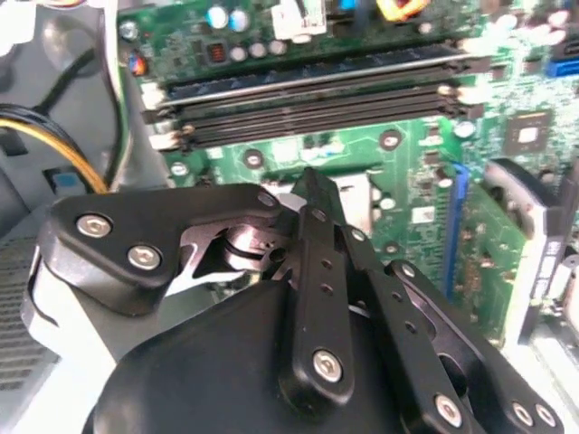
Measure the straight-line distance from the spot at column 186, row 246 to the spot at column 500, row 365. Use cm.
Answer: Around 9 cm, point to point.
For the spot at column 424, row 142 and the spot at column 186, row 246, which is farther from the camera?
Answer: The spot at column 424, row 142 lies farther out.
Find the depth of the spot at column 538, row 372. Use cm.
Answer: Close to 24 cm.
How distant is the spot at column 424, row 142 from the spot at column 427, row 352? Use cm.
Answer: I get 14 cm.
